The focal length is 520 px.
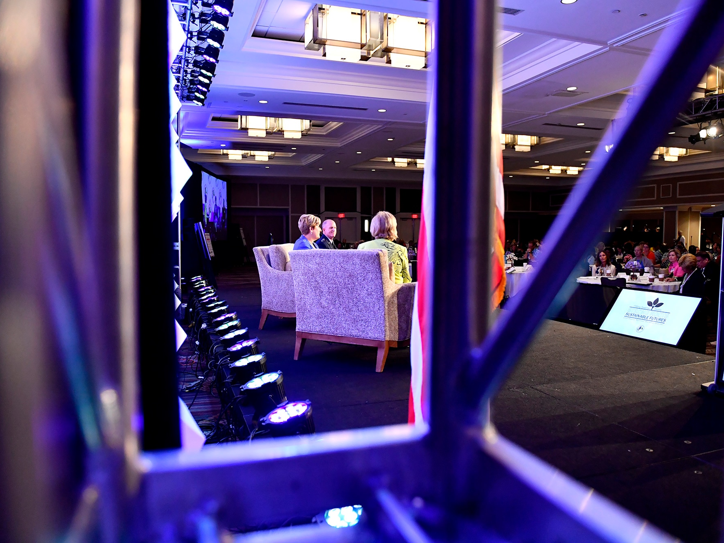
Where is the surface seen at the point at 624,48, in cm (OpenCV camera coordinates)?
(262, -223, 510)

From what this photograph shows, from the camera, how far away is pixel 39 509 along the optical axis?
8.8 inches

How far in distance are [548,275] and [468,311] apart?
89 millimetres

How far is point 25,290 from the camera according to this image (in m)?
0.21

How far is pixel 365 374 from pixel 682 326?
2659mm

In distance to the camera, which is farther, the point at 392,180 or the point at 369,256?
the point at 392,180

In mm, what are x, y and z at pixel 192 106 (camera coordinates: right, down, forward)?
(-2564, -2498, 7830)

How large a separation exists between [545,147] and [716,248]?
4.10 meters

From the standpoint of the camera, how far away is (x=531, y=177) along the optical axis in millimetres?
17661

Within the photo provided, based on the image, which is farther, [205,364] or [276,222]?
[276,222]

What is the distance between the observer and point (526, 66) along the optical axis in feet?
20.0

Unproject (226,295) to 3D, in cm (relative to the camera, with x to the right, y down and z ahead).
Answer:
(-225, 40, 858)

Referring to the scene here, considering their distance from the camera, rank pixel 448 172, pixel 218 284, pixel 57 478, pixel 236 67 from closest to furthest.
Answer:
pixel 57 478 → pixel 448 172 → pixel 236 67 → pixel 218 284

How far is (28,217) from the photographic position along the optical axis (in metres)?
0.21

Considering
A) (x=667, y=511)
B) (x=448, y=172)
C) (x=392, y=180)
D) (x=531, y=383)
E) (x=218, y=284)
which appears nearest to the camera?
(x=448, y=172)

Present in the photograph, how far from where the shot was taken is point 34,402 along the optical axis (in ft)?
0.72

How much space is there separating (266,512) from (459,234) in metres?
0.21

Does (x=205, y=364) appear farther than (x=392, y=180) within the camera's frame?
No

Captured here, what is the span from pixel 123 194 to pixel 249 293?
28.8ft

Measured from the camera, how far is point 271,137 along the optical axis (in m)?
10.8

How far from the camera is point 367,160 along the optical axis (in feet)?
45.0

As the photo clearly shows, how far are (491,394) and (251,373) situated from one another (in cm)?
185

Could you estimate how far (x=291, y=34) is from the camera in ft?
18.7
